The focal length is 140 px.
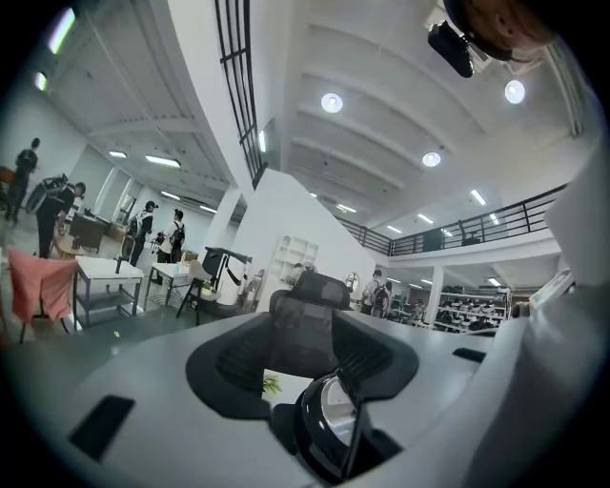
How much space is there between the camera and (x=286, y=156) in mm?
5588

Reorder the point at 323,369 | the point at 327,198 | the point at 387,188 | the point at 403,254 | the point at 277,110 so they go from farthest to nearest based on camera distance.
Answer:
the point at 327,198
the point at 387,188
the point at 403,254
the point at 277,110
the point at 323,369

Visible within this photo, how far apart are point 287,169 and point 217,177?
4063 mm

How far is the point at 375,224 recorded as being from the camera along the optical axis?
6.661m

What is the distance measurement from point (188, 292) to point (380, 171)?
6.993 meters

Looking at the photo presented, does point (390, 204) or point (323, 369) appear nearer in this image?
point (323, 369)

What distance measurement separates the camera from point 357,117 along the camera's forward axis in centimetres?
365.9

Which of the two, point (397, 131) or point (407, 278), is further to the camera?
point (407, 278)

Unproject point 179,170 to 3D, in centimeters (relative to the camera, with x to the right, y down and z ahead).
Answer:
(-332.5, -186.9, 297.5)

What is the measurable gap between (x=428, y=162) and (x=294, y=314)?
17.085 feet

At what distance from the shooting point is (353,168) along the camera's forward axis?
5577 mm

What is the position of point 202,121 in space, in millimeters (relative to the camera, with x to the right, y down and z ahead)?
(-1185, -1395, 1211)

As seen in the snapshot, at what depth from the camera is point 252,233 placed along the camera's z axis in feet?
11.543

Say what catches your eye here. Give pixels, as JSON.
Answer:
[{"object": "cooker", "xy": [330, 433]}]

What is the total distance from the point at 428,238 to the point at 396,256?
4.556ft

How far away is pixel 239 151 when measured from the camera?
2260mm

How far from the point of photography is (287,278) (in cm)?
333.5

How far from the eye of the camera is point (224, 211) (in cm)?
271.3
